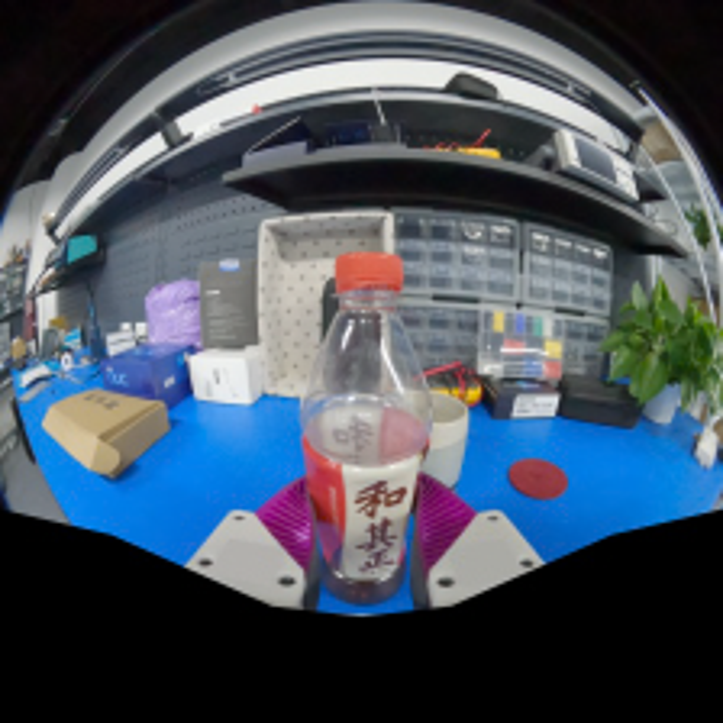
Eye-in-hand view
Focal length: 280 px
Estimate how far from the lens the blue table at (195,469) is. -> approximately 29.6 cm
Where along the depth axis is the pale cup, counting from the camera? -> approximately 24.2 cm
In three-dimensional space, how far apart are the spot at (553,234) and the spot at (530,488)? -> approximately 51.9 cm
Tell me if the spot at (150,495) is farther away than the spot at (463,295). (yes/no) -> no
